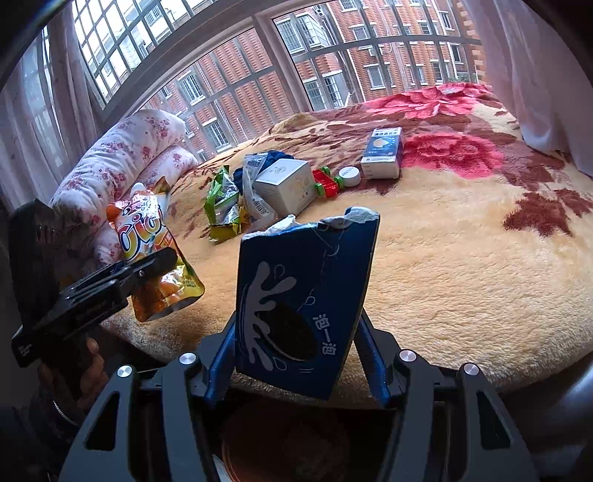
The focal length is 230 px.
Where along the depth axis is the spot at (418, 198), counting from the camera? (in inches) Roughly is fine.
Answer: 10 in.
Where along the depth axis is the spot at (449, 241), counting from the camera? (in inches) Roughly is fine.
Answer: 7 in.
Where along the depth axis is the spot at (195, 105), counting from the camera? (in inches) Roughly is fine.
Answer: 29 in.
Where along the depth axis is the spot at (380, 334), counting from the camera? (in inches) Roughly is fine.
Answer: 4 in.
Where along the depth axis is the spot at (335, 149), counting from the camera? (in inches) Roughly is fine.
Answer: 16 in.
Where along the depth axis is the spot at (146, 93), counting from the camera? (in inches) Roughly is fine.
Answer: 22 in.
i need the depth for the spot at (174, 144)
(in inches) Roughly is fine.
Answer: 27 in.
